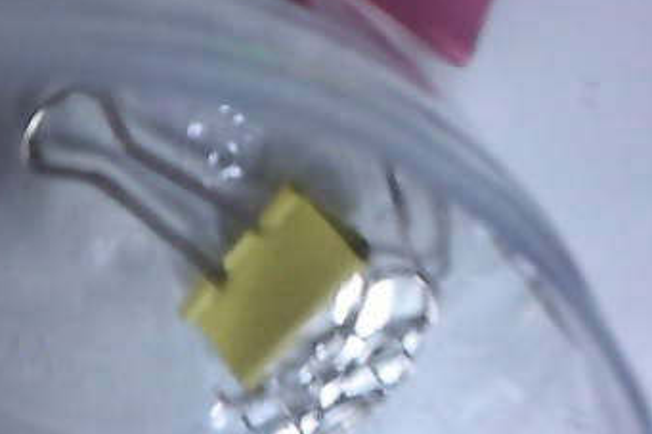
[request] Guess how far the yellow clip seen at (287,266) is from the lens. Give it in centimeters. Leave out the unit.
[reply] 13
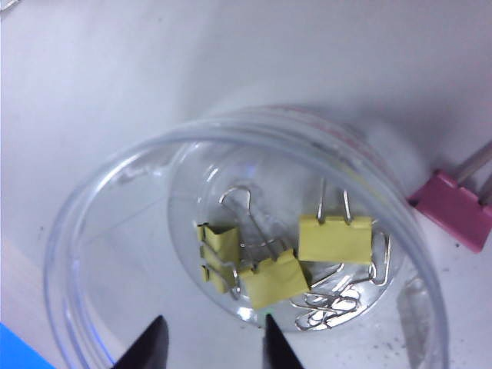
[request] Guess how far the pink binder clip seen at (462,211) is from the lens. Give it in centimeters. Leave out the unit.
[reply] 12
